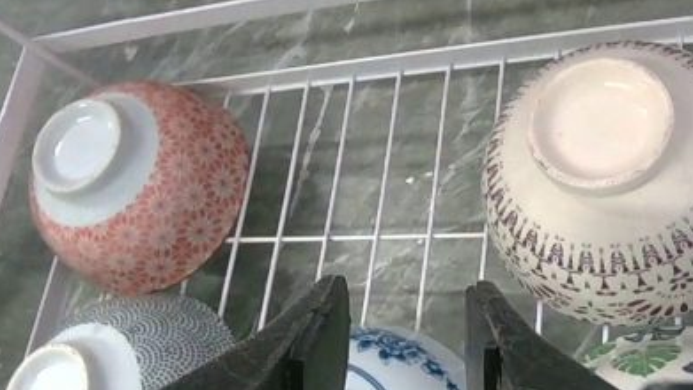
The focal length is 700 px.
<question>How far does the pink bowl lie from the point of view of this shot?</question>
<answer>The pink bowl sits about 32.1 centimeters away.</answer>
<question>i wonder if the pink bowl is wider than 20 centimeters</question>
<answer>no</answer>
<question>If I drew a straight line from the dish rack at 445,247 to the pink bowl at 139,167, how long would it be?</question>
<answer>Around 15.1 centimeters.</answer>
